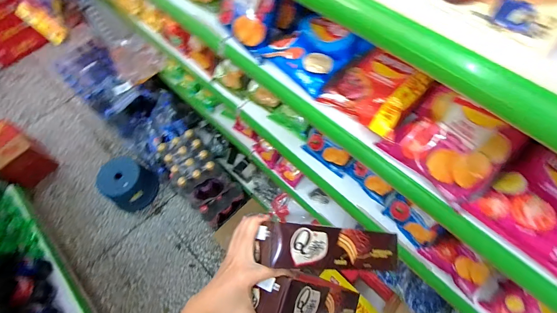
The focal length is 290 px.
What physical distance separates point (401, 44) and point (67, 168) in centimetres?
201.7

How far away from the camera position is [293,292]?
0.372m

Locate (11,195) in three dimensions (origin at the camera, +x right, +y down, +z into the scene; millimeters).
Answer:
(-1328, 195, 1419)

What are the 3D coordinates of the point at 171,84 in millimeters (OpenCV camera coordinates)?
(-502, -335, 1332)

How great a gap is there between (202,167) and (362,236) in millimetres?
824

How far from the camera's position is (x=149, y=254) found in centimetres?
148.0

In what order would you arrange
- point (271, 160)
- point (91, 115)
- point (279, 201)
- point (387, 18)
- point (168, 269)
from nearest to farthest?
point (387, 18)
point (271, 160)
point (279, 201)
point (168, 269)
point (91, 115)

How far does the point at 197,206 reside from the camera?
1.320 metres

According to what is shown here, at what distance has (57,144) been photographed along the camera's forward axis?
167.6 cm

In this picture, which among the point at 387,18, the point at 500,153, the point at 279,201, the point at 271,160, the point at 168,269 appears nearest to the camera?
the point at 387,18

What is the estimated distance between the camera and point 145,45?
1.335m

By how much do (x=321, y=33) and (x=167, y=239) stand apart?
1.360 metres

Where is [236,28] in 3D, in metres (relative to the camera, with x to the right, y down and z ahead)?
(-0.089, -0.272, 0.604)

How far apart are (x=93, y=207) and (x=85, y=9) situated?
100.6 centimetres

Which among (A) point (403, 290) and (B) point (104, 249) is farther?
(B) point (104, 249)

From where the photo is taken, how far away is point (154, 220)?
1.566 meters

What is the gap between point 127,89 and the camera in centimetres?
131.4

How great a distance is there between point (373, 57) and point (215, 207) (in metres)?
1.056

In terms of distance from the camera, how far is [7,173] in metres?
1.451

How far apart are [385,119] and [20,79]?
2457 millimetres

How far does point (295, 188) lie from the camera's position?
106.6cm

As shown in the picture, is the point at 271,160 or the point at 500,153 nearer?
the point at 500,153

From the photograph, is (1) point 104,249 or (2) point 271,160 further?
(1) point 104,249
